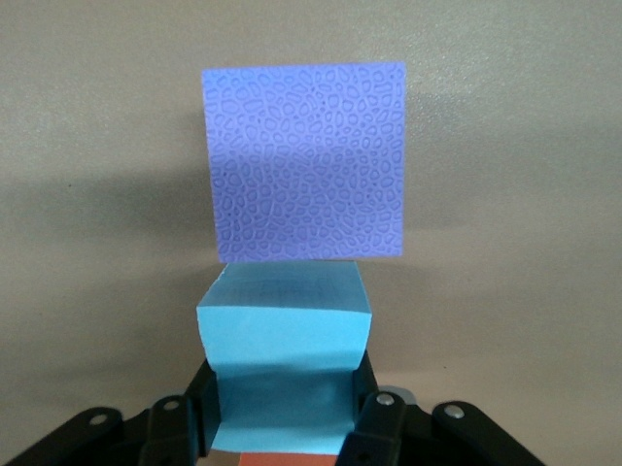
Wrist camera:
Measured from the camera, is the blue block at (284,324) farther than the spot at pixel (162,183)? no
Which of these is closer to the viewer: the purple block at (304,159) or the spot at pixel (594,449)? the purple block at (304,159)
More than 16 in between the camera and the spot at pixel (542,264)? no
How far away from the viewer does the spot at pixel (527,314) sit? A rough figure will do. 0.20 m
